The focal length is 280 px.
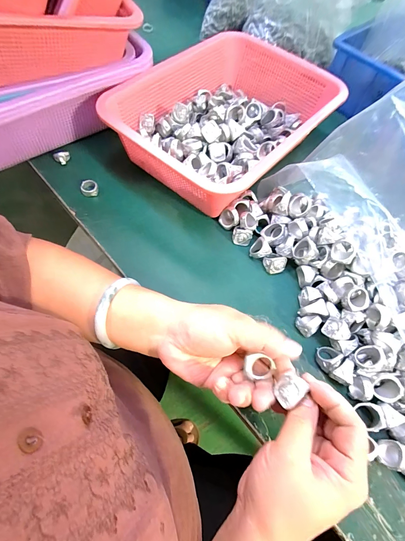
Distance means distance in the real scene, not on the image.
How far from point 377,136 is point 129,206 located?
323 millimetres

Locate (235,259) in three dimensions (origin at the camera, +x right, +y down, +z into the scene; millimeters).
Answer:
(41, -9, 360)

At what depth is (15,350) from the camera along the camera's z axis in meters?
0.175

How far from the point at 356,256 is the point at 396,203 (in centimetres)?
15.8

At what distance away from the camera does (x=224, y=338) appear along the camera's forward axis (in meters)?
0.206

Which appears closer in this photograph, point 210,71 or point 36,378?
point 36,378

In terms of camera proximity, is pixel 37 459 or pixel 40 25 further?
pixel 40 25

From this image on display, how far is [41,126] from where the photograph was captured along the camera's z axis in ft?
1.216

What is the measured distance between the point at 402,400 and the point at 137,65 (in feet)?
1.659

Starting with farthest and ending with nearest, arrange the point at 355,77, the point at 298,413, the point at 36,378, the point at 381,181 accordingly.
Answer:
the point at 355,77 → the point at 381,181 → the point at 298,413 → the point at 36,378

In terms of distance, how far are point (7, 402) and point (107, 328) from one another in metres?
0.094

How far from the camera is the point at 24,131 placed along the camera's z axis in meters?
0.360

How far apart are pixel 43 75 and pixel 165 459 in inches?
18.59

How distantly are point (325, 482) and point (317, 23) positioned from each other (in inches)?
27.82

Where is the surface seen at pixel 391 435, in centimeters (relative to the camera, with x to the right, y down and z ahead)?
(18.3, 16.3, 26.0)

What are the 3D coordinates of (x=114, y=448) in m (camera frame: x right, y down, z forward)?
(-0.063, 0.128, 0.182)

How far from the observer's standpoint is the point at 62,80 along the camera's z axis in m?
0.361

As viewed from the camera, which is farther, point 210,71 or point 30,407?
point 210,71

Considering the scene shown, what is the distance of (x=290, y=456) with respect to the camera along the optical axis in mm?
177

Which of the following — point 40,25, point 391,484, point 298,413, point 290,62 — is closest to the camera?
point 298,413

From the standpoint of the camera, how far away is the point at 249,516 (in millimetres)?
167

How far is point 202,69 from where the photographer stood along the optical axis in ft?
1.564

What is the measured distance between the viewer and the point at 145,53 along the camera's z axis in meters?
0.416
